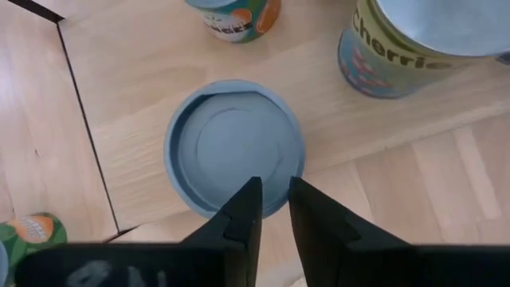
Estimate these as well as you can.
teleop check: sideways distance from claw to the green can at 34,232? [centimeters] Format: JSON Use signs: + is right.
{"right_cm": -23.1}
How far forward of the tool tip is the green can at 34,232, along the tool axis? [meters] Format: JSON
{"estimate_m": 0.115}
